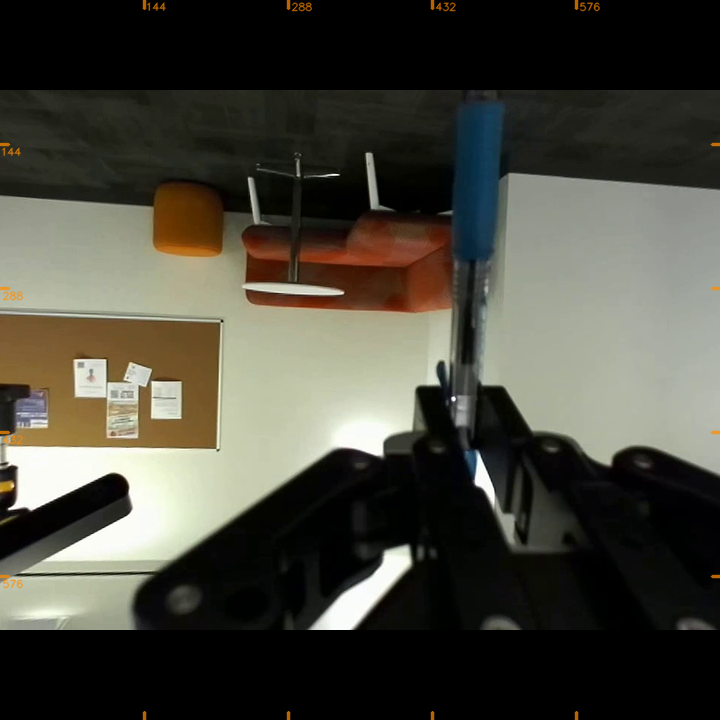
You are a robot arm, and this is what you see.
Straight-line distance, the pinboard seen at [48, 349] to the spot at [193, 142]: 8.7 feet.
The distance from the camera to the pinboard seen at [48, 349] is 15.6 feet.
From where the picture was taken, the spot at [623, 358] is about 12.2 feet away.
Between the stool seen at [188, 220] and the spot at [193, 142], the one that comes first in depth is the spot at [193, 142].
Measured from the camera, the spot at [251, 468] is 16.7 feet away.
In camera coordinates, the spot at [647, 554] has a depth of 0.3 feet.
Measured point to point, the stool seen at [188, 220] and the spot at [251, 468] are 7.4 feet apart.
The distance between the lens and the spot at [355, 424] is 17.0 feet.
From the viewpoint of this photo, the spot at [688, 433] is 12.5 feet away.
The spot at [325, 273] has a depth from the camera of 15.7 feet.
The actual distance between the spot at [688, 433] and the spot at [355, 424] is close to 8.8 feet.
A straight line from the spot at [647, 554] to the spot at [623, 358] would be 13.2 feet long.
